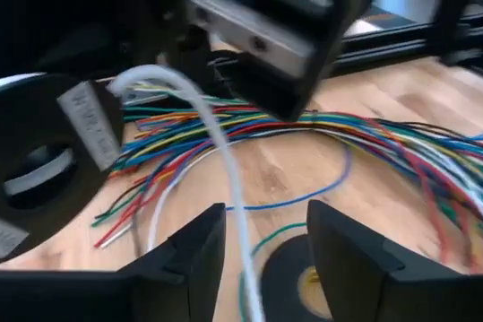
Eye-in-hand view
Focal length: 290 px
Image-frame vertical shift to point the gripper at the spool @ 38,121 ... up
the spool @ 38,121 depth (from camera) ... 7.8 cm
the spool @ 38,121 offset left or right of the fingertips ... left by 6.5 cm
